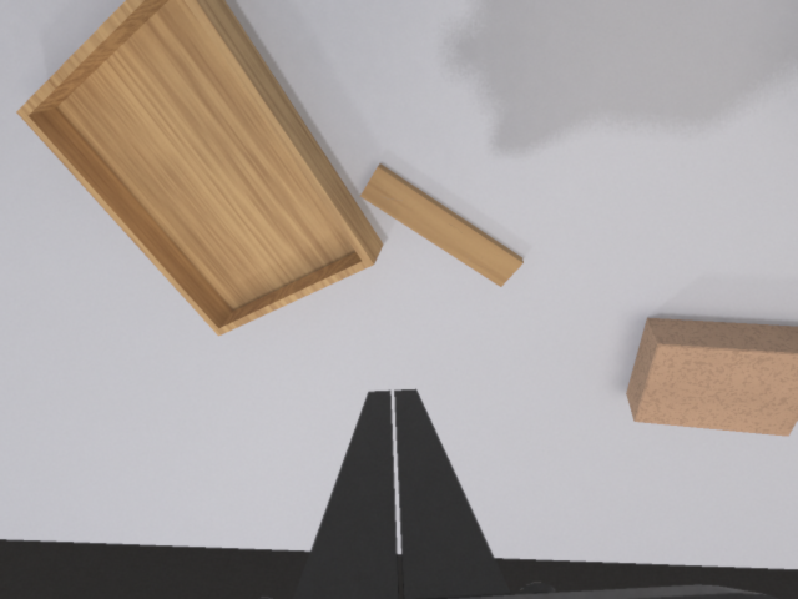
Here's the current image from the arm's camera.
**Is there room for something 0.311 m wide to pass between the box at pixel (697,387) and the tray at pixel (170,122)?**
no

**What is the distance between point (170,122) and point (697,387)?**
approximately 0.328 m

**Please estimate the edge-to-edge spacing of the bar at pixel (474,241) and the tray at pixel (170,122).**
approximately 0.007 m

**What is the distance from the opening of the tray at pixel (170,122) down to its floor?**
approximately 0.020 m

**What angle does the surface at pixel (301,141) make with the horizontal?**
approximately 90°

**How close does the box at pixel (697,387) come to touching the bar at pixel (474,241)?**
approximately 0.081 m

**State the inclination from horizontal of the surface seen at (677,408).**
approximately 0°

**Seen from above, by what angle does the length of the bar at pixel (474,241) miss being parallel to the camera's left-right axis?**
approximately 31°

